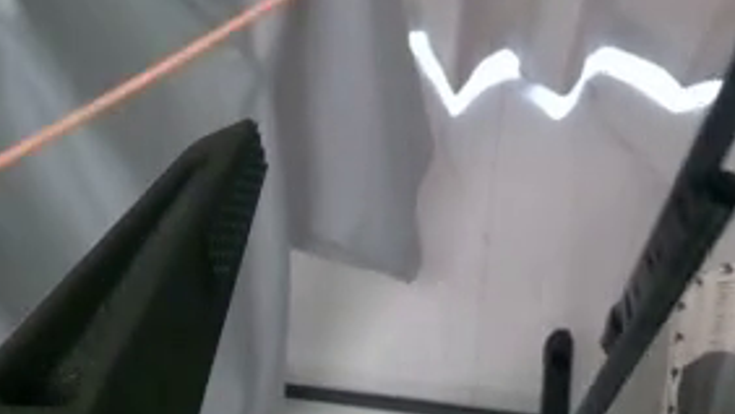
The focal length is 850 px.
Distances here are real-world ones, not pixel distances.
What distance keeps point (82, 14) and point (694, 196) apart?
0.33m

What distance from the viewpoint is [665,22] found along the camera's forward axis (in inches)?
48.63

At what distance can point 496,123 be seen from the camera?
134.0 cm

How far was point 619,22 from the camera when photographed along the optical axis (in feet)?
4.15

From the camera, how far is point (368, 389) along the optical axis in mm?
1154

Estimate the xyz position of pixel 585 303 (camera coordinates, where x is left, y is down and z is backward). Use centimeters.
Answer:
(-31.4, 13.8, -119.1)

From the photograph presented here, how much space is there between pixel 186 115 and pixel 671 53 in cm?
99.1

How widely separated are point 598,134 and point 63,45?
102.6 cm

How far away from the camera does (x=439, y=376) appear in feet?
3.80

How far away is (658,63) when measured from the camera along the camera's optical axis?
130.7 cm

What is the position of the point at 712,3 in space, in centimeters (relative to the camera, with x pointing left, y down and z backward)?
(-51.1, -30.2, -117.9)

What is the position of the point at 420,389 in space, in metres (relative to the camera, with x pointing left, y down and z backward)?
(-0.076, 0.242, -1.151)

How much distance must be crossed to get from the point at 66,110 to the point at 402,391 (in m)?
0.81

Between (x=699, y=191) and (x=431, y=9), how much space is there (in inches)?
35.04

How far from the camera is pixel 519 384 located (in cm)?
114.7

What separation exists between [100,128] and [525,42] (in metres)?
0.95

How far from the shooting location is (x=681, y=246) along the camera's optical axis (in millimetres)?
495

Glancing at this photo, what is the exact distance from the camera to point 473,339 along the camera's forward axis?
1181 millimetres
